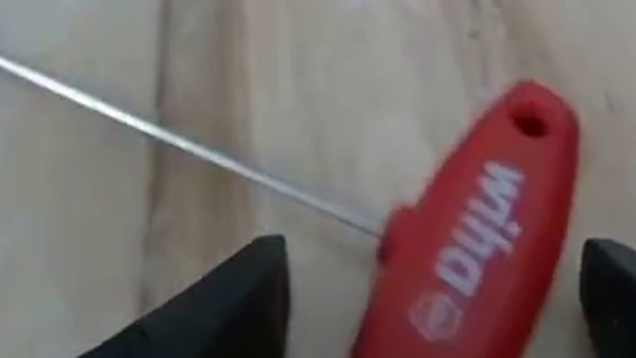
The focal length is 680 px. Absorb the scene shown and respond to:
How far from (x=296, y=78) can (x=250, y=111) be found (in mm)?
12

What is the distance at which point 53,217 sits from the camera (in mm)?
117

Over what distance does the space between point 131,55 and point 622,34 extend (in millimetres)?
105

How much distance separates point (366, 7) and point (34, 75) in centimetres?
6.9

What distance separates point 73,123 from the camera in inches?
5.03

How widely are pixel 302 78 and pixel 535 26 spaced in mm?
53

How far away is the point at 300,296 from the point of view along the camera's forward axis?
0.110 metres

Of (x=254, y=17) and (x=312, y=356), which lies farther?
(x=254, y=17)

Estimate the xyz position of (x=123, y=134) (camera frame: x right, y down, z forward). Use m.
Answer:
(-0.036, -0.008, 0.127)

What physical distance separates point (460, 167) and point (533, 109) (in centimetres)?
1.9

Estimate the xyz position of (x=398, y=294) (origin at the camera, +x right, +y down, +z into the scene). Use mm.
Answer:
(12, 16, 96)

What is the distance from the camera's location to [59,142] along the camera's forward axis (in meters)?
0.125

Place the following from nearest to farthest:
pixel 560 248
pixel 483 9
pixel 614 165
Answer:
pixel 560 248
pixel 614 165
pixel 483 9

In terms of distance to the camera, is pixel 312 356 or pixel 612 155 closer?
pixel 312 356

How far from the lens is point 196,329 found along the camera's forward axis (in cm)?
7.4

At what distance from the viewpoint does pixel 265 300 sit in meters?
0.090

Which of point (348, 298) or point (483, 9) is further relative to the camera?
point (483, 9)

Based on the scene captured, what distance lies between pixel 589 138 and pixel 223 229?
0.072m

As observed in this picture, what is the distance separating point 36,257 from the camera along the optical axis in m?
0.113

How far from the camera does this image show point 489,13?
0.478 ft

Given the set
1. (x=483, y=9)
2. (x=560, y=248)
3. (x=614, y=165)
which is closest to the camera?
(x=560, y=248)

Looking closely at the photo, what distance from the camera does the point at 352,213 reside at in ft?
0.388

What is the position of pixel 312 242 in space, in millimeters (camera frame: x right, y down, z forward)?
(-1, 11, 115)
